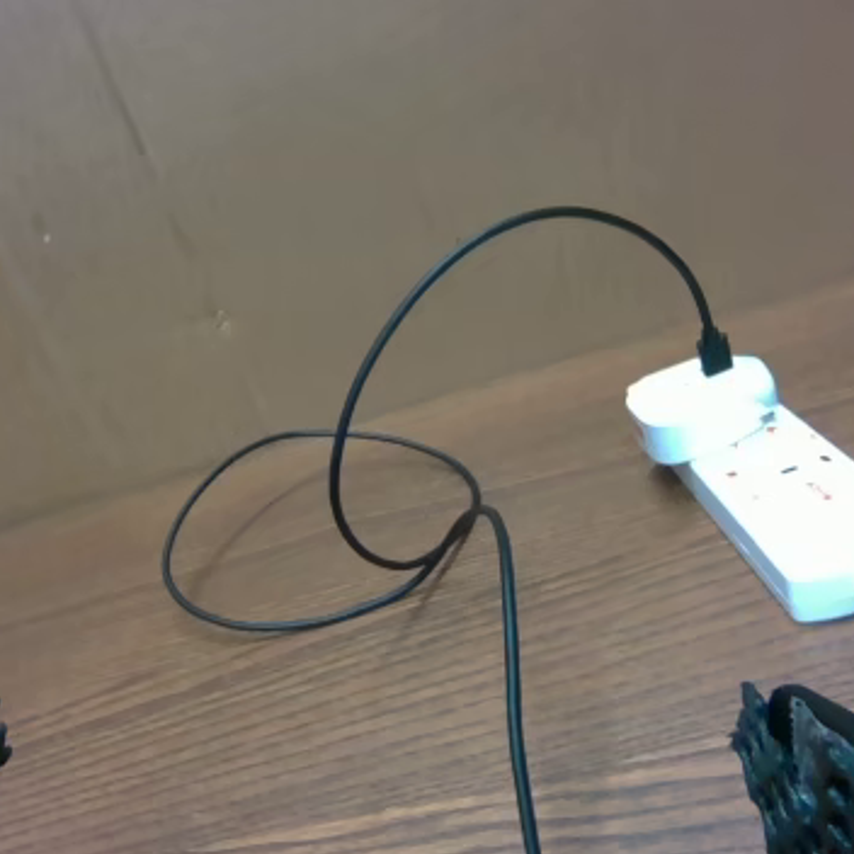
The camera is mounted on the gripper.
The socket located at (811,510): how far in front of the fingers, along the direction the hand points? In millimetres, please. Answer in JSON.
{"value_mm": 220}

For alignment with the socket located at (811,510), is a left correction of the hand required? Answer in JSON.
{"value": false}

